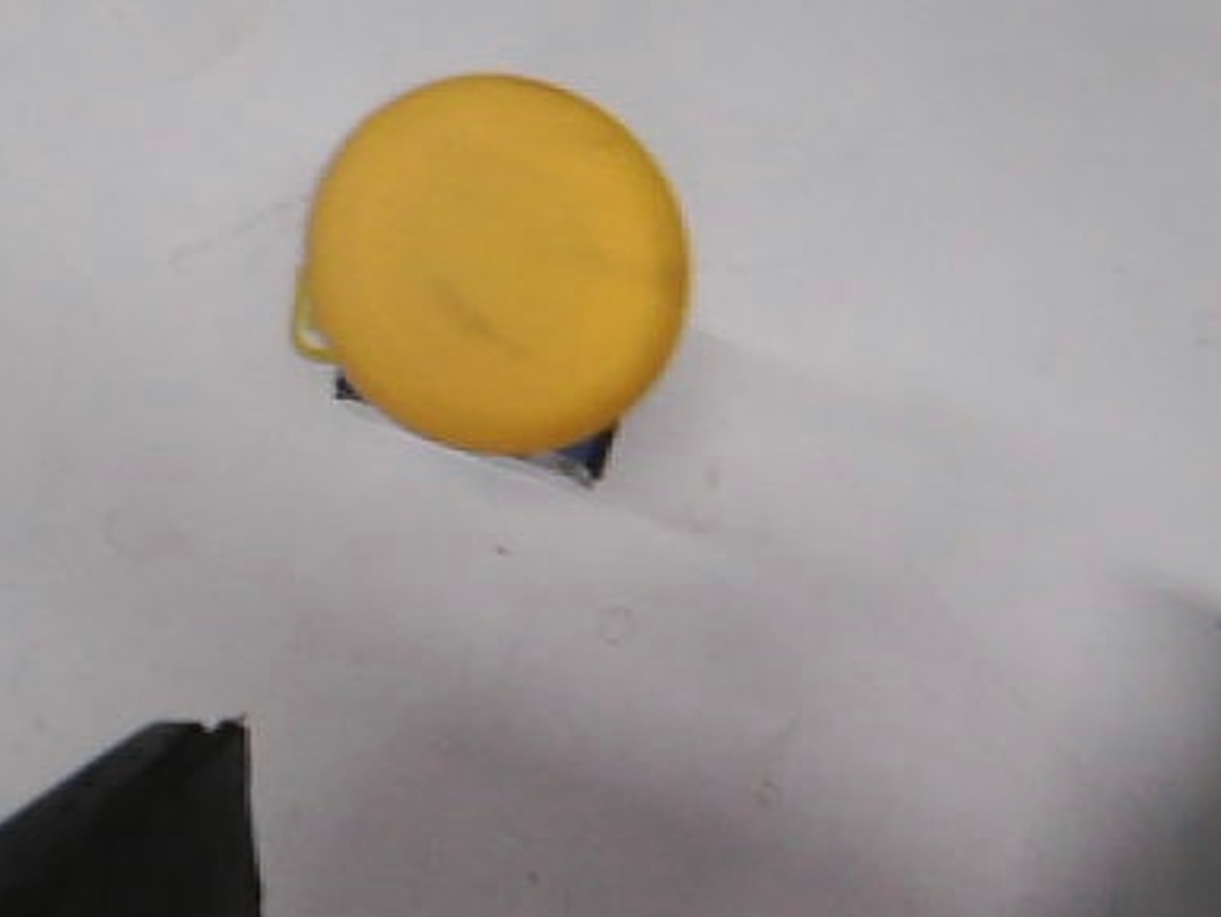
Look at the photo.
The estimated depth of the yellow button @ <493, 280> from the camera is six inches.
